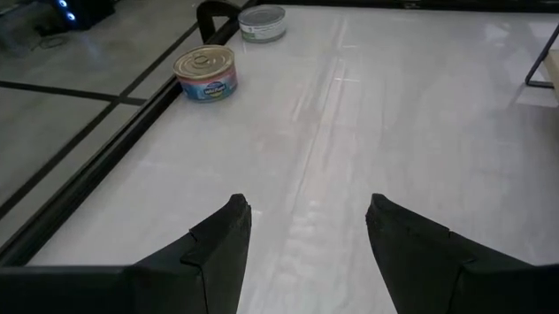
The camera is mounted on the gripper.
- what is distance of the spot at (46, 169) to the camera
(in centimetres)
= 155.5
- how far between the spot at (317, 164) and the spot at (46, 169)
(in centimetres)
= 180.8
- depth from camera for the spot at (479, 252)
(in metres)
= 0.062
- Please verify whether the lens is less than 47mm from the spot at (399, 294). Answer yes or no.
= No.
